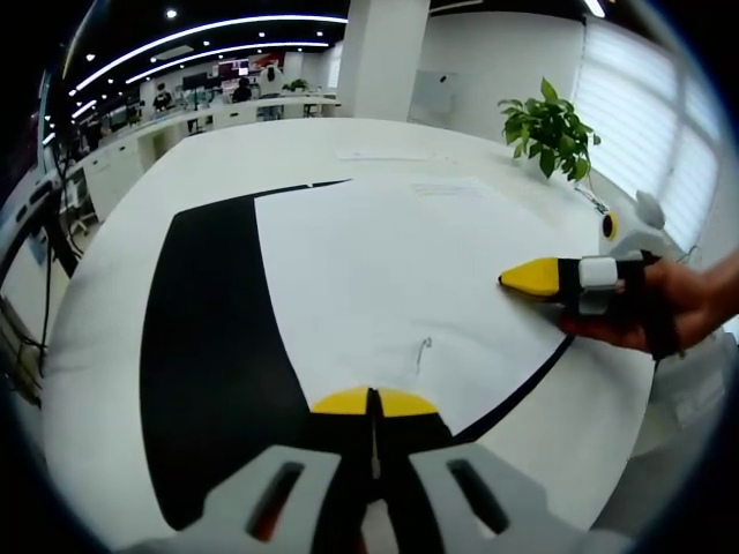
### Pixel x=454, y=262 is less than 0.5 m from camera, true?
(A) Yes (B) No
(A)

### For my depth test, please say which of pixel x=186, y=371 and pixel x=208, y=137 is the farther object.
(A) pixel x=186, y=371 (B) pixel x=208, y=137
(B)

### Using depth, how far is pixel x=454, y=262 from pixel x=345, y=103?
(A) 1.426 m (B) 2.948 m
(B)

